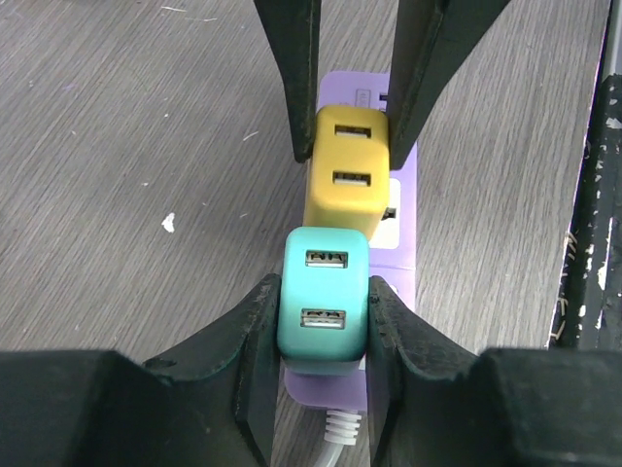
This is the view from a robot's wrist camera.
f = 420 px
What is the distance between the camera and point (314, 272)? 122 millimetres.
What is the distance between the camera and point (77, 319)? 195 millimetres.
What is the distance between the camera and point (260, 137)? 234 millimetres.
What is the distance between the camera and point (317, 119)? 143 millimetres.
What is the distance between the camera and point (593, 91)? 244 millimetres.
What is the distance between the camera and point (133, 195)? 221 millimetres.
how far away is point (200, 425) from the camera in this shot I'd say 61 millimetres.
I want to know how far point (317, 119) is from point (593, 91). It comes to 200 millimetres.
